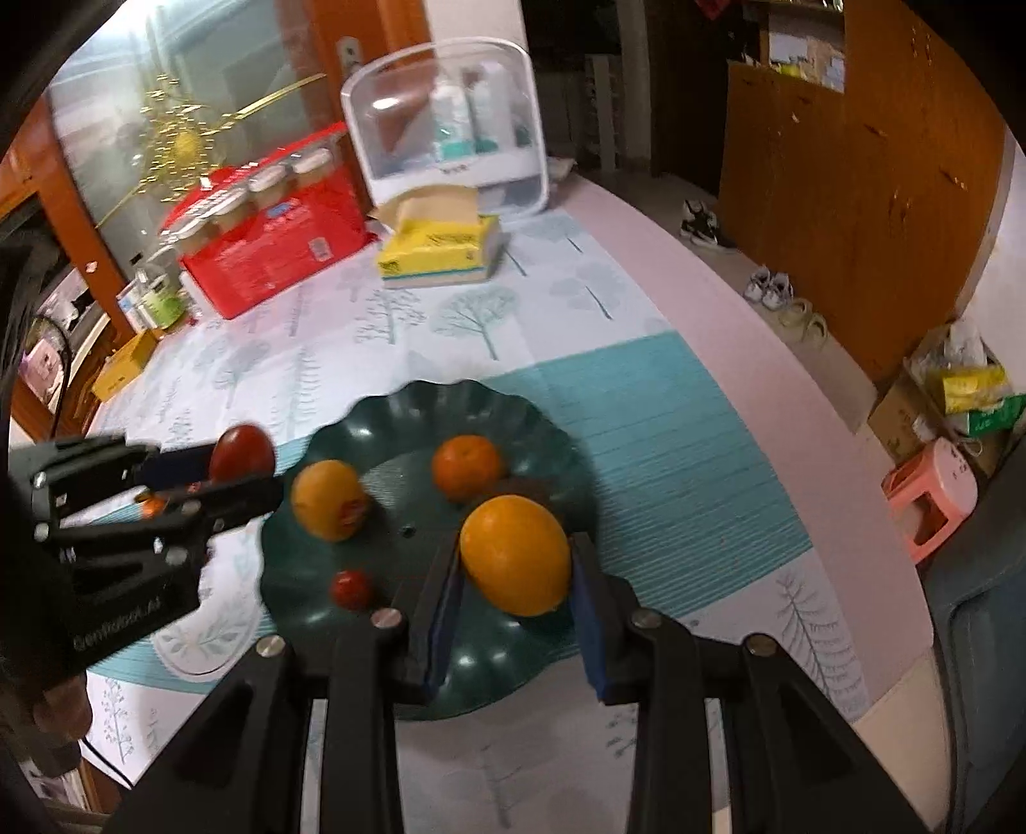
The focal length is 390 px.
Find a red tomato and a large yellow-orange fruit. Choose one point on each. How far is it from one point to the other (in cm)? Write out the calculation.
Red tomato: at (243, 453), depth ~ 13.6 cm
Large yellow-orange fruit: at (514, 548), depth ~ 10.3 cm
Difference in the image plane ~ 11.6 cm
Depth difference = 13.6 - 10.3 = 3.3 cm
Total distance = sqrt(difference in the image plane**2 + depth difference**2) = sqrt(11.6**2 + 3.3**2) = 12.1 cm
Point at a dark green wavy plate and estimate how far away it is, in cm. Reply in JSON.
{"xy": [390, 435], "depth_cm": 29.6}
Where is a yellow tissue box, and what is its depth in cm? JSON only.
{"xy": [429, 253], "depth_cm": 39.5}
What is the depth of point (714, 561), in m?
0.22
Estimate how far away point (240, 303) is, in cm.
48.7
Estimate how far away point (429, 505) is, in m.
0.26
